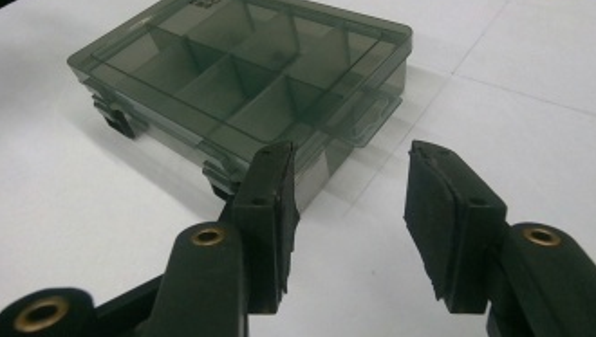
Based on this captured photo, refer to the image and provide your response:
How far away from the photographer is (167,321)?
5.4cm

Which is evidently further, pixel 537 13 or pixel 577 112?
pixel 537 13

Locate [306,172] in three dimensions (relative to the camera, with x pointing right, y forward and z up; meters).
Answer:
(0.004, 0.202, -0.002)

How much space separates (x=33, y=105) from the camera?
1.102ft

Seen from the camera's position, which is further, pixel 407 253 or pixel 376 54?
pixel 376 54

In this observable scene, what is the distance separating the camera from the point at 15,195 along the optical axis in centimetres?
27.2

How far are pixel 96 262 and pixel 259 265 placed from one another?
0.185 m

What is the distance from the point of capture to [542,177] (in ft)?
0.673

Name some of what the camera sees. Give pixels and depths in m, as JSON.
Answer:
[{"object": "box", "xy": [241, 71], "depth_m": 0.261}]

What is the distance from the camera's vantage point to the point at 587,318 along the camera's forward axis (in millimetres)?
50

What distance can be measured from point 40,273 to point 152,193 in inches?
2.86

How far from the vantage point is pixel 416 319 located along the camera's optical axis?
0.571 feet

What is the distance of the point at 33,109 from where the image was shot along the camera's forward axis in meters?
0.333

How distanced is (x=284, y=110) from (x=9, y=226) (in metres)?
0.187

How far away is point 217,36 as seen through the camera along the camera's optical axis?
11.88 inches

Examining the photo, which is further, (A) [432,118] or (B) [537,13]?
(B) [537,13]

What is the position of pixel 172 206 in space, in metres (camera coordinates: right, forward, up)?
(-0.075, 0.241, -0.023)

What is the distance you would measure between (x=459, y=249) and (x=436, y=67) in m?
0.228
